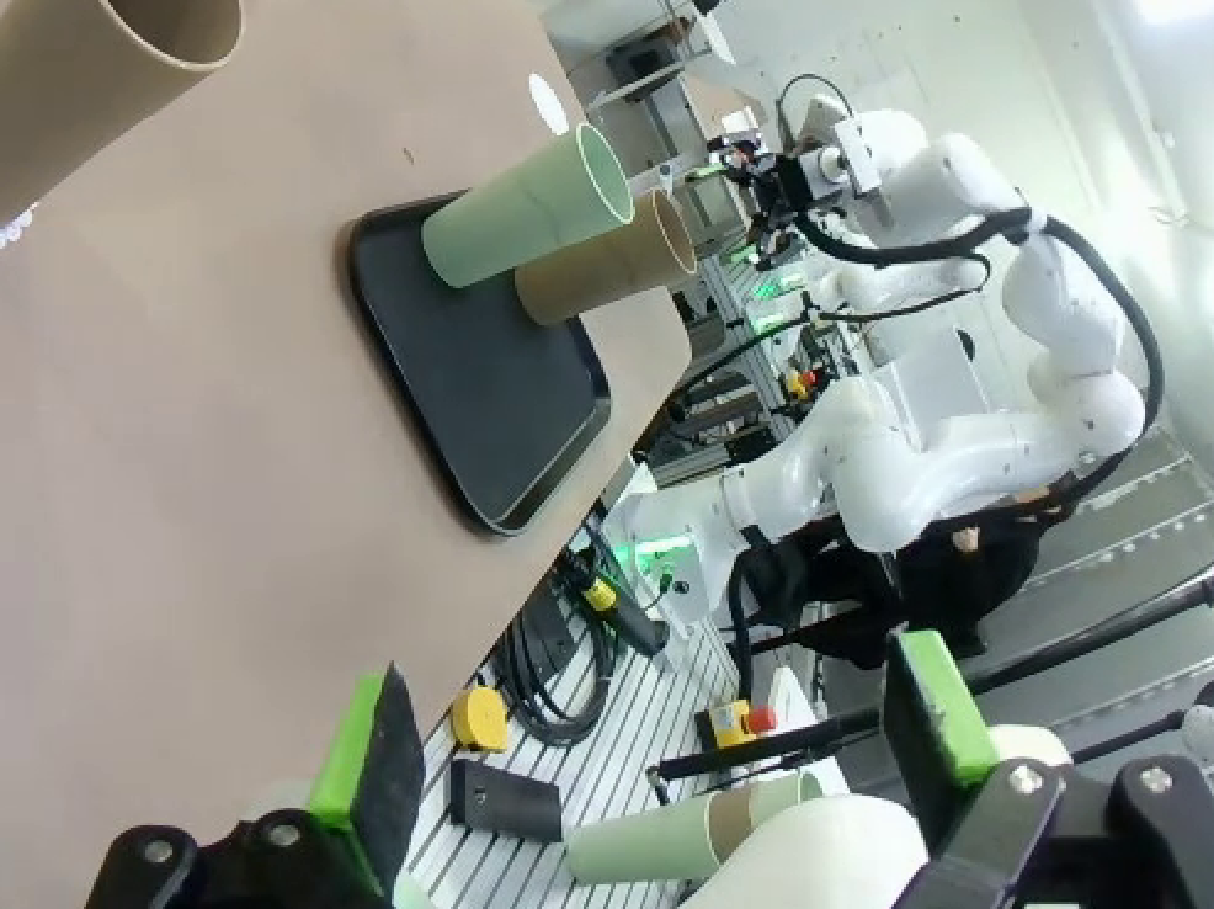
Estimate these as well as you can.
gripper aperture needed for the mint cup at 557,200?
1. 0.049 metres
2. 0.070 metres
2.
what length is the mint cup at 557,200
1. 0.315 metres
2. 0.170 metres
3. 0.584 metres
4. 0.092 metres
2.
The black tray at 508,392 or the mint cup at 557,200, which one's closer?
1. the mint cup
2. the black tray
1.
